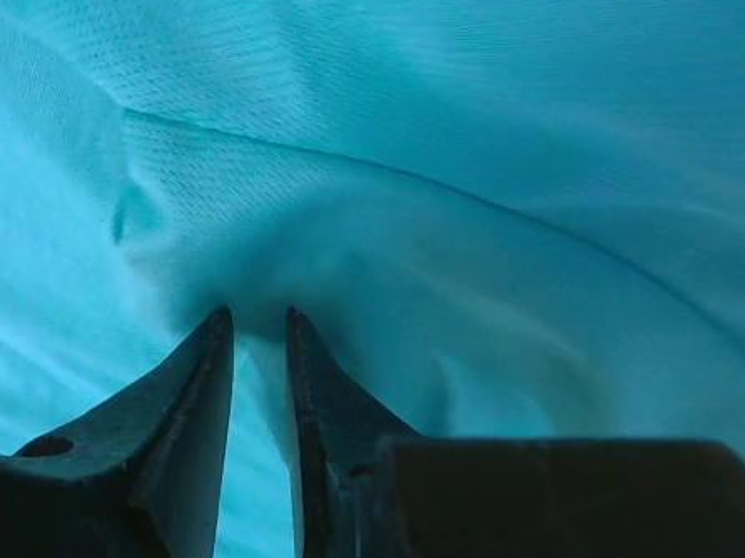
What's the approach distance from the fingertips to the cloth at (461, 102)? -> 0.5 cm
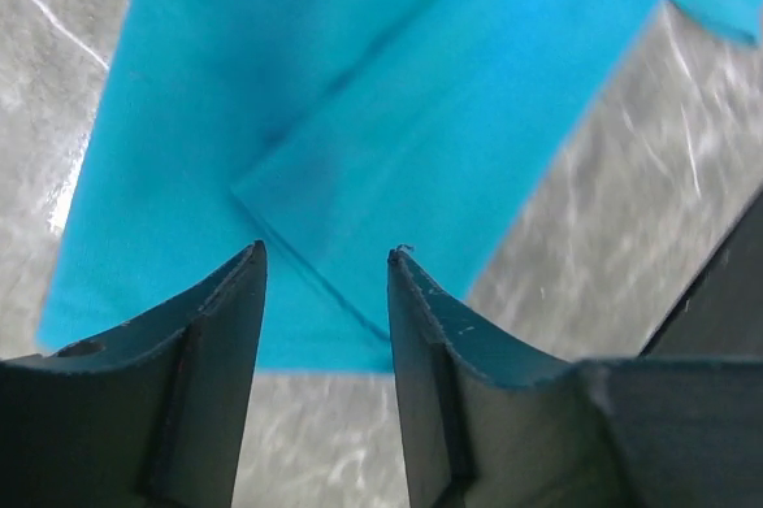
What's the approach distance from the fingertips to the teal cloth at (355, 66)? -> 8.9 cm
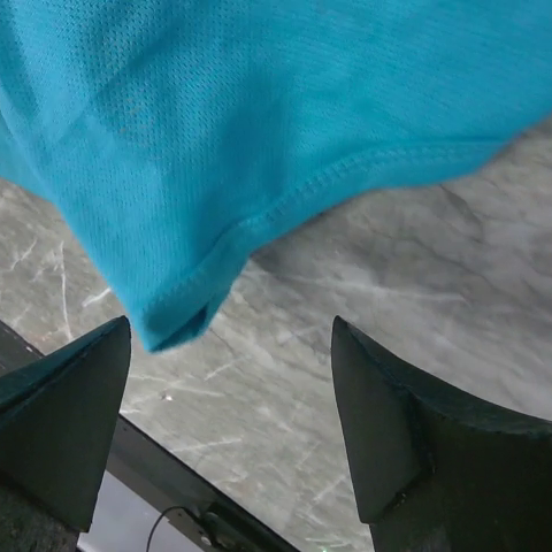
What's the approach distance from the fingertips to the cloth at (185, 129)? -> 3.3 cm
